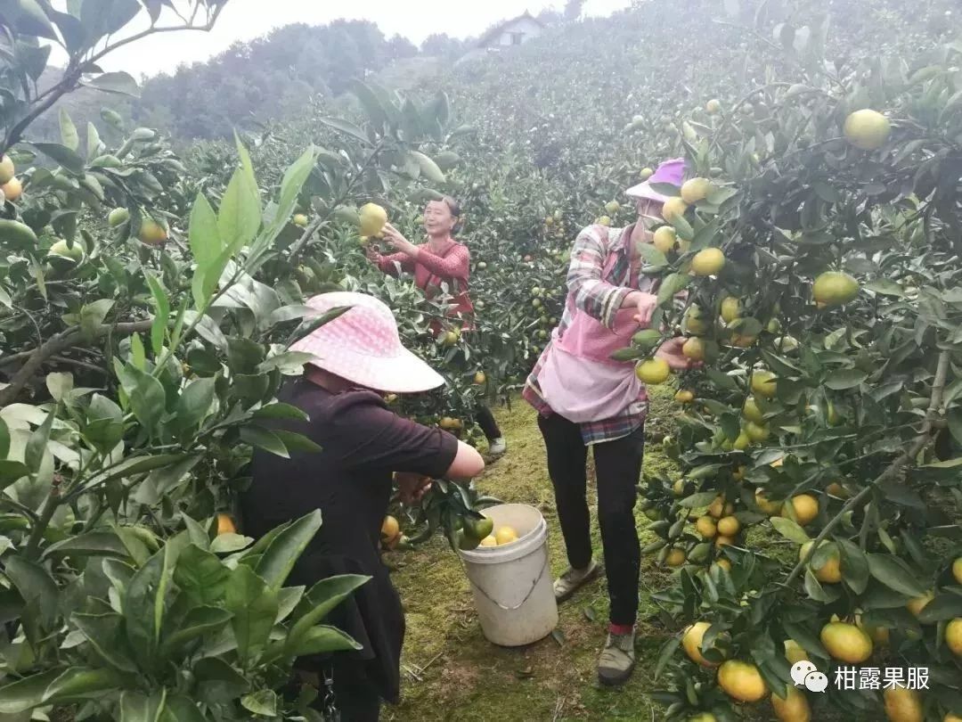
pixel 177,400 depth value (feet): 4.8
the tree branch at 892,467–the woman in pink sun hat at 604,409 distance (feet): 3.6
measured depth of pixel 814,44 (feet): 6.0
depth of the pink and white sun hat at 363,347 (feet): 7.0
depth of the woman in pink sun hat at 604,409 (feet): 9.0
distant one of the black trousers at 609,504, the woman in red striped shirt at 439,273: woman in red striped shirt
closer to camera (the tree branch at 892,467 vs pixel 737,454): tree branch at 892,467
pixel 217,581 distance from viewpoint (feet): 4.3
